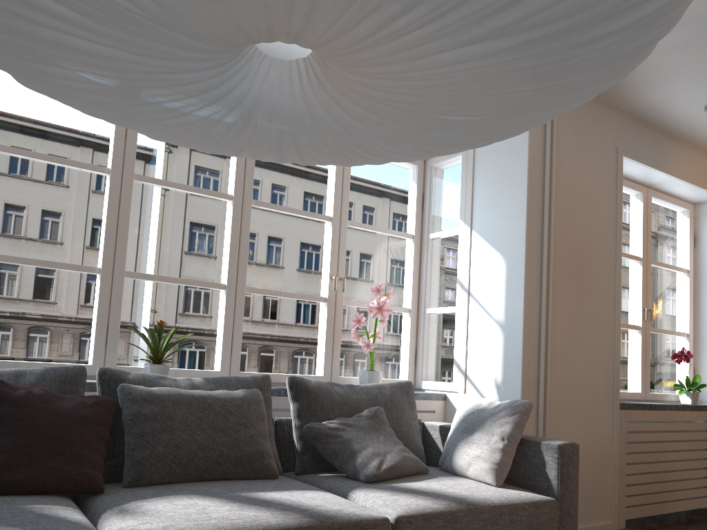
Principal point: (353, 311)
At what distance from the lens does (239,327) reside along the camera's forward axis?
3.57 m

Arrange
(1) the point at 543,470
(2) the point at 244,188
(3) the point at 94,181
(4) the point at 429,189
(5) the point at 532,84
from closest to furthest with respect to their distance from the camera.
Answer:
1. (5) the point at 532,84
2. (1) the point at 543,470
3. (2) the point at 244,188
4. (4) the point at 429,189
5. (3) the point at 94,181

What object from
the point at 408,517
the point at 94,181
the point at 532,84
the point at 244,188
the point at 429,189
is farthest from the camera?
the point at 94,181

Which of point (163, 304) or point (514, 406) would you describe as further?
point (163, 304)

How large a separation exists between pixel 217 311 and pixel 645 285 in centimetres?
4996

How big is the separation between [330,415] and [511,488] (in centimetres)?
93

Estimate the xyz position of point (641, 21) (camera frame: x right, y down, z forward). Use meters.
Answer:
(0.47, -0.47, 0.99)

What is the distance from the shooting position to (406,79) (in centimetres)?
108

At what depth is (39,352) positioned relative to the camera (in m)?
51.7

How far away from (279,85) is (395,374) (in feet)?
170

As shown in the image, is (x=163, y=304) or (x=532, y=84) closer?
(x=532, y=84)

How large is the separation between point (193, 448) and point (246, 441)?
24 cm

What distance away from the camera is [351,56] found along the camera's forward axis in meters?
1.03

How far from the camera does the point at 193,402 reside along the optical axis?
8.57 feet

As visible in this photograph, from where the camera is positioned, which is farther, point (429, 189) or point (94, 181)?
point (94, 181)

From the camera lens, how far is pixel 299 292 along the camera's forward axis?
53333 millimetres

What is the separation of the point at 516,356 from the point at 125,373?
2142 mm

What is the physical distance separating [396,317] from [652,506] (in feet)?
162

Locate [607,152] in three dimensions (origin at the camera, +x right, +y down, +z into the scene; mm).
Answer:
(1700, -1064, 4090)

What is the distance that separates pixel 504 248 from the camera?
3724mm

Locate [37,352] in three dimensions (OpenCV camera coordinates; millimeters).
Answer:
(-26746, 3507, 51698)

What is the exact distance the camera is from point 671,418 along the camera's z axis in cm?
435

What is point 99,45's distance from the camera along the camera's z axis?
103 cm
